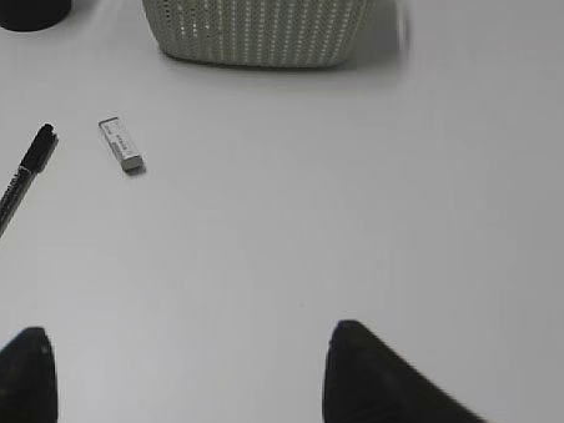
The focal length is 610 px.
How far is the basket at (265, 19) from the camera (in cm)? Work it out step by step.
True size ≈ 17.9 cm
Opposite edges: (147, 18), (371, 18)
Apparent size = 371 − 147 = 224 px
Depth = focal length × true size / apparent size = 610 × 17.9 / 224 = 48.7 cm
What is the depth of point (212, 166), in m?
0.46
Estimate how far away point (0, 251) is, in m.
0.42
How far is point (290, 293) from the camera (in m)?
0.39
